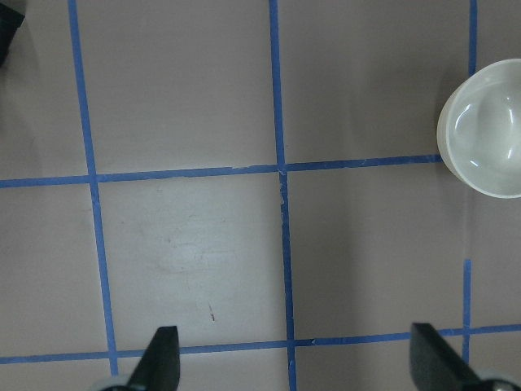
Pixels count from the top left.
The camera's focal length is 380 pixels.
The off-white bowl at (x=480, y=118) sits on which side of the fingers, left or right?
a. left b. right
b.
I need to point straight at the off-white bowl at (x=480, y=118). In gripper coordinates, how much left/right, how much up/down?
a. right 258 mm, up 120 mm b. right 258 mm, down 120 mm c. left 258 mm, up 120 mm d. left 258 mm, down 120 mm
a.
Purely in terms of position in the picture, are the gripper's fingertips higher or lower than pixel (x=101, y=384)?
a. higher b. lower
a.
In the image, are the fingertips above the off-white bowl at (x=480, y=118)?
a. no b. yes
a.
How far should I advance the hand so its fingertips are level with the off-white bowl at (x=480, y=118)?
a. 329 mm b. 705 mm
a.
